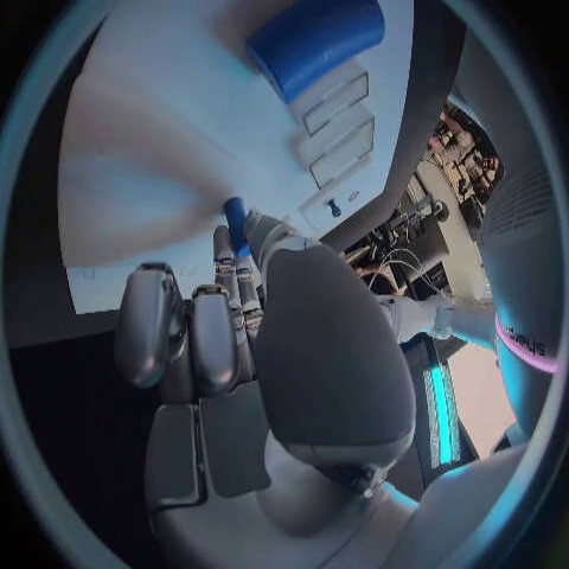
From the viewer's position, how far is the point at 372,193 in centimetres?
26.4

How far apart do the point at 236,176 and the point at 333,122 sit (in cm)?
8.2

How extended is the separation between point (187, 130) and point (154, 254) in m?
0.103

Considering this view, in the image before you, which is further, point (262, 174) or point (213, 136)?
point (262, 174)

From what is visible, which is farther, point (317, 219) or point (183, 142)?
point (317, 219)

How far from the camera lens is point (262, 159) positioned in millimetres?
111

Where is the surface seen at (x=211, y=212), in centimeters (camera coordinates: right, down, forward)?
(-6.1, -5.1, 13.0)

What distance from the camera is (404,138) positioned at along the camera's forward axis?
14.6 centimetres

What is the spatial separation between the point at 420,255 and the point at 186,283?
1709 millimetres

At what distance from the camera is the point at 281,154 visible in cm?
11.5

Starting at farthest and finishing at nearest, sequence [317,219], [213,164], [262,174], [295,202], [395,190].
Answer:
[395,190] → [317,219] → [295,202] → [262,174] → [213,164]

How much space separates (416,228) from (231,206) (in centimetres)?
172.5

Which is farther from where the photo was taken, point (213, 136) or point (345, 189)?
point (345, 189)

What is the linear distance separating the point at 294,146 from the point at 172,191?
97 millimetres

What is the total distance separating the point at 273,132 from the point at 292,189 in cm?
6.8

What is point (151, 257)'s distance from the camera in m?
0.126

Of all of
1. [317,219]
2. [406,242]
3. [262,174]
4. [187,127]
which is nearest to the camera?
[187,127]

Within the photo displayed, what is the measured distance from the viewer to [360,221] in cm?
39.2

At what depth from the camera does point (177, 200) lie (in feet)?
0.325

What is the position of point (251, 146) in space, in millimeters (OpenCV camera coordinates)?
(-20, -78, 97)

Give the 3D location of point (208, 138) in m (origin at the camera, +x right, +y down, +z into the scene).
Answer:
(-0.044, -0.071, 0.076)

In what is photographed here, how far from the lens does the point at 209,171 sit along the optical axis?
96 millimetres

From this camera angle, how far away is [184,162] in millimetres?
80
